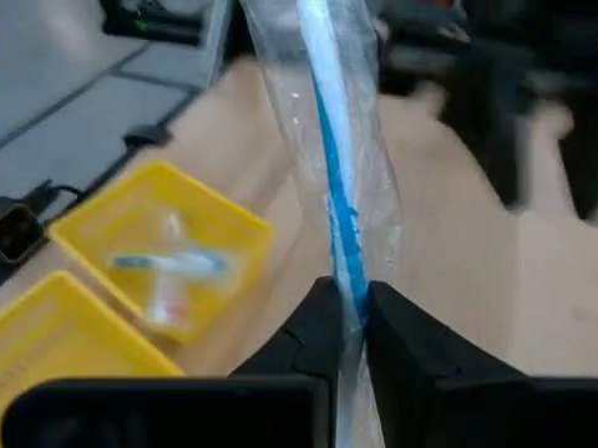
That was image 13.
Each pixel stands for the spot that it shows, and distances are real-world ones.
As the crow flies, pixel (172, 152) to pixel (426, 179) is 29.5cm.
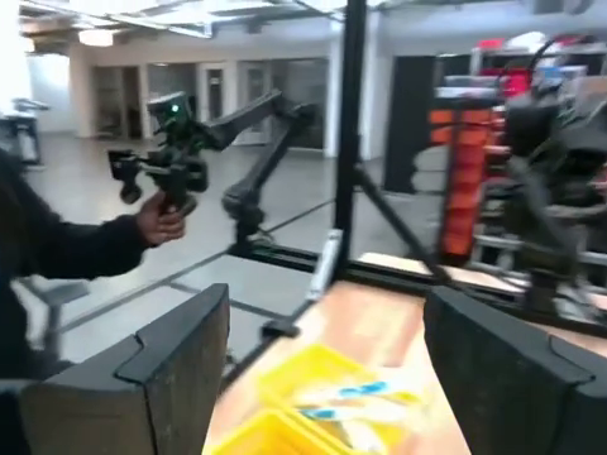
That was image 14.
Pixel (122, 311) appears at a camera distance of 230.7cm.
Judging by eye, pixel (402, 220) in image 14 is 76.6cm from the camera.
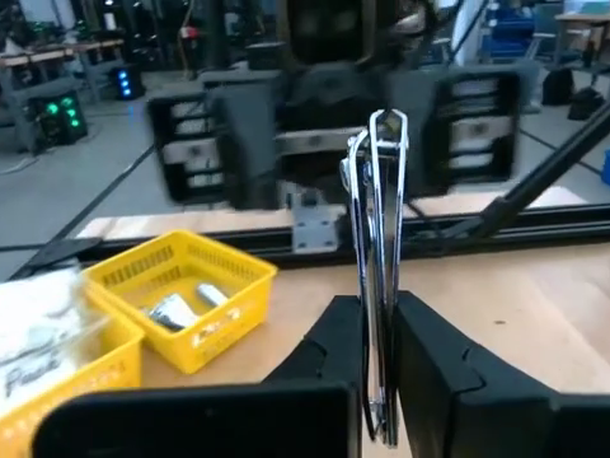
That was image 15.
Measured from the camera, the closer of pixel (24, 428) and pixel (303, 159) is pixel (303, 159).
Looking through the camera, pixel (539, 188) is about 44.0cm away.
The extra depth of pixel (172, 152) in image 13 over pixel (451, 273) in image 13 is 14.2cm.
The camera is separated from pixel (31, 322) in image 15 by 31.3cm.
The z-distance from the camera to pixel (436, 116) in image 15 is 18.9cm.
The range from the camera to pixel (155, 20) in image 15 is 493.8cm.
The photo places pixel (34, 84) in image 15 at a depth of 429.5cm.
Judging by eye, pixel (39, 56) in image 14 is 476.8cm from the camera.
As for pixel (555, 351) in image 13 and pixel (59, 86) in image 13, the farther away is pixel (59, 86) in image 13.
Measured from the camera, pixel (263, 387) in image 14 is 44.3cm away.
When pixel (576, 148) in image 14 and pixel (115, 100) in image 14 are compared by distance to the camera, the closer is pixel (576, 148) in image 14.
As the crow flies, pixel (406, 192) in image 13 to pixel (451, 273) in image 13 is 10.4cm.
